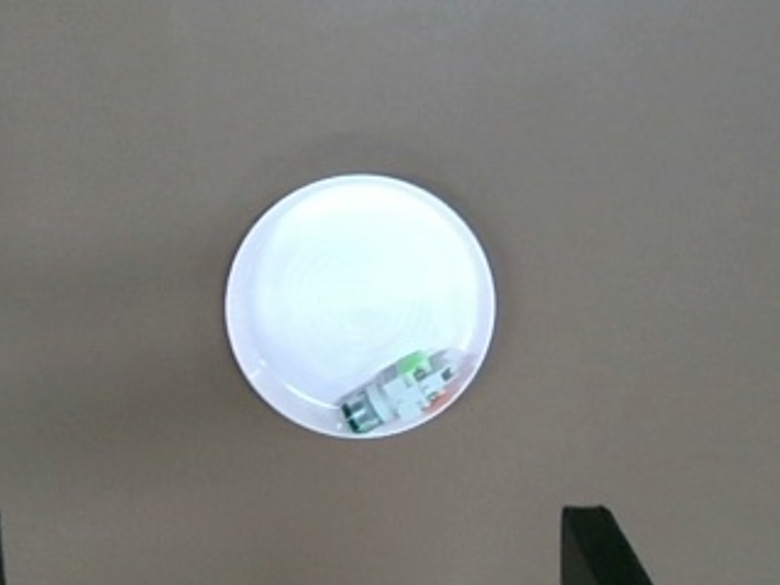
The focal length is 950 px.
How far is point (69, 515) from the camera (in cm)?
68.4
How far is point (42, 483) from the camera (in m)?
0.681
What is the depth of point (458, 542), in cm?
68.6
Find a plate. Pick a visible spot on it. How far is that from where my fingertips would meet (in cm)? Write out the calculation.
Where the fingertips would meet: pixel (282, 527), depth ≈ 16.4 cm
Plate: pixel (358, 287), depth ≈ 66.0 cm
Ahead = object depth − fingertip depth = 66.0 − 16.4 = 49.6 cm
Right of the fingertips ≈ 2.0 cm
Down from the fingertips ≈ 1.3 cm
Total distance = √(ahead² + right² + down²) = √(49.6² + 2.0² + 1.3²) = 49.7 cm
